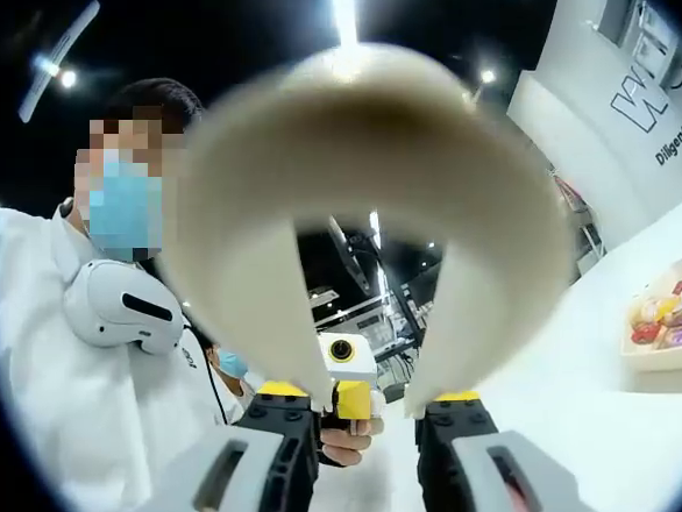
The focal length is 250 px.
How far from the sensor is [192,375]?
0.827ft

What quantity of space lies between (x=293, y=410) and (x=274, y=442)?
2.3cm

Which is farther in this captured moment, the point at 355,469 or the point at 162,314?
the point at 355,469

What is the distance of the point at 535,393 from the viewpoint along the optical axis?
19.3cm

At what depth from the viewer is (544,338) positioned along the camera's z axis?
35.4 cm

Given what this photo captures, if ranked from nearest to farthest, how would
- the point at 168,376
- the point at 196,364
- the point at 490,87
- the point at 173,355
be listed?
the point at 168,376 < the point at 173,355 < the point at 196,364 < the point at 490,87

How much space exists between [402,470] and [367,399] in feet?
0.54

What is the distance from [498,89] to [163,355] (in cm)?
330.7

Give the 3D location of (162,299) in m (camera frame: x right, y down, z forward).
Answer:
(-0.194, 0.044, 0.210)

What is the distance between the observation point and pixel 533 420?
14.6cm

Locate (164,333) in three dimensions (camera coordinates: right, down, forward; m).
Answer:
(-0.195, 0.081, 0.207)

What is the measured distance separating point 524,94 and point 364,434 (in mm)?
3193

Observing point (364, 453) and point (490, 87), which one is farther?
point (490, 87)

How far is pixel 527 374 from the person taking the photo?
260 mm

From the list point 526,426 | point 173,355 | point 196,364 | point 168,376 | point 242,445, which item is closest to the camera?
point 242,445

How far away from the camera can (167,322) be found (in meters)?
0.21

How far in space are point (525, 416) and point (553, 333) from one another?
292mm

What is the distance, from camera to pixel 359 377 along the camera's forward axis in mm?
226

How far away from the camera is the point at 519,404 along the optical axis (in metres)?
0.20

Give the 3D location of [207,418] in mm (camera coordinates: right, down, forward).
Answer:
(-174, 200, 224)

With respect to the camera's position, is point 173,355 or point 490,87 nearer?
point 173,355

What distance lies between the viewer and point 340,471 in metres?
0.23

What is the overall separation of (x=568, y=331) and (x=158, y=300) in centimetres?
62.5
